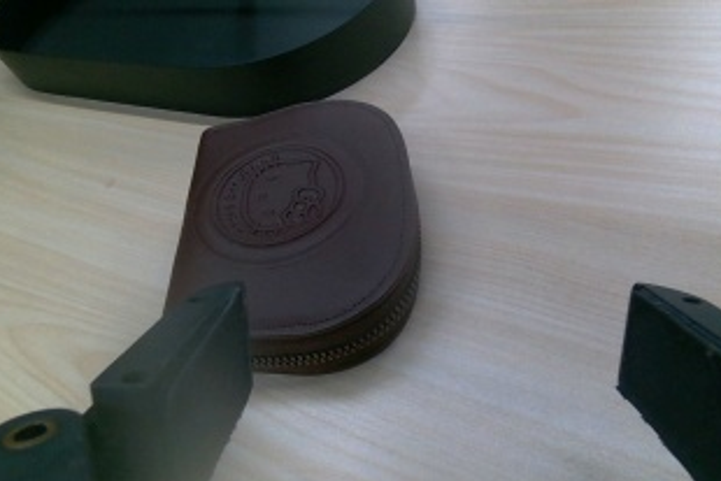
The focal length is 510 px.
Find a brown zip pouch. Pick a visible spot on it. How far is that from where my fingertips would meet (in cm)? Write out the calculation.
Where the fingertips would meet: at (429, 308), depth ≈ 11.2 cm
Brown zip pouch: at (298, 226), depth ≈ 16.9 cm
Ahead = object depth - fingertip depth = 16.9 - 11.2 = 5.7 cm
Right of the fingertips ≈ -3.9 cm
Down from the fingertips ≈ -2.4 cm
Total distance = √(ahead² + right² + down²) = √(5.7² + (-3.9)² + (-2.4)²) = 7.3 cm
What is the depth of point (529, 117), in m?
0.215
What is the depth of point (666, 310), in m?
0.084
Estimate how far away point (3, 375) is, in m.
0.194
